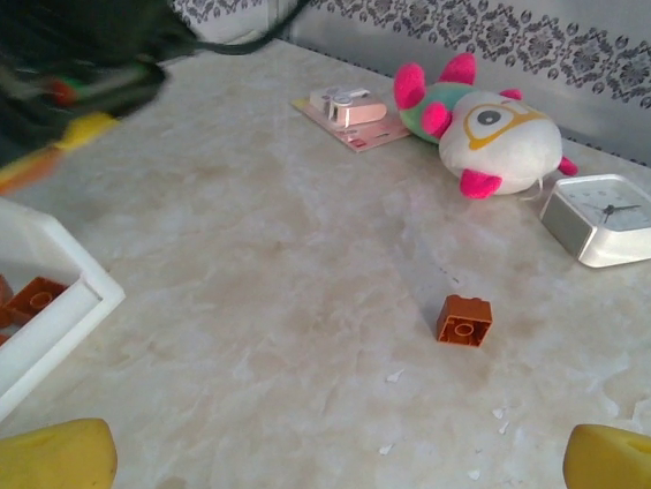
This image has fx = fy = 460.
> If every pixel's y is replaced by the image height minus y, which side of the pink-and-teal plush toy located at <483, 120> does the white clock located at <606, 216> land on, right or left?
Right.
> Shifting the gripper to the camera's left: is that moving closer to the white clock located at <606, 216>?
No.
